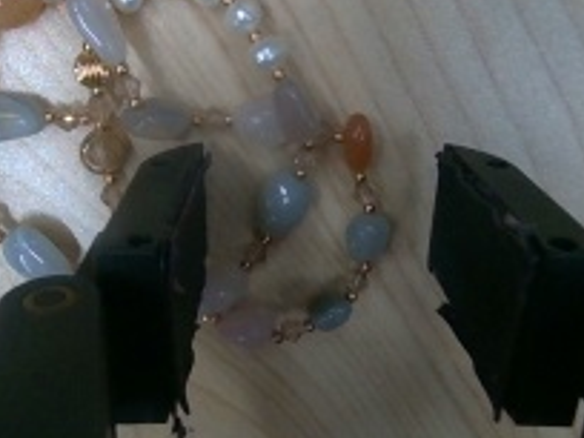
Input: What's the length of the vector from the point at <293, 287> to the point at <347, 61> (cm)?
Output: Approximately 4.3 cm.
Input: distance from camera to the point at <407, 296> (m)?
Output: Roughly 0.122 m.
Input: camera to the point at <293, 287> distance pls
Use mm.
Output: Roughly 119 mm.
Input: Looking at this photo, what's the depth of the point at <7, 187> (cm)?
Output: It's roughly 10.6 cm from the lens.
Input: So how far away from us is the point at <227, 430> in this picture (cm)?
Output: Close to 12.6 cm.
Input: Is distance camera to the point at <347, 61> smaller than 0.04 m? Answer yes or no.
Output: No.
